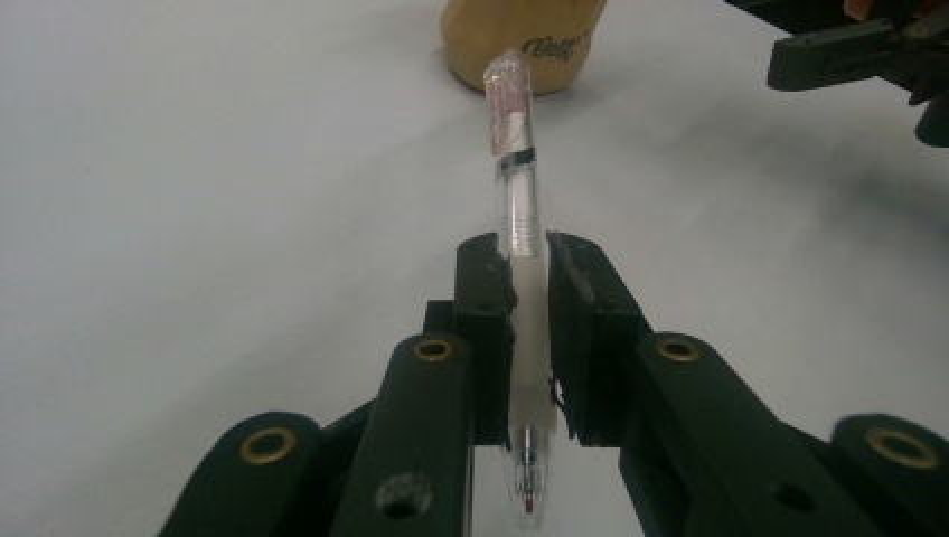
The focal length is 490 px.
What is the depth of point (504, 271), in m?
0.10
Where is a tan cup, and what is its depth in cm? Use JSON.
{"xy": [538, 27], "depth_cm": 23.8}
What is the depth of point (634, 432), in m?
0.08
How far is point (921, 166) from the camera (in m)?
0.33
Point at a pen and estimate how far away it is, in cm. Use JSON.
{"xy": [531, 412], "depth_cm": 8.6}
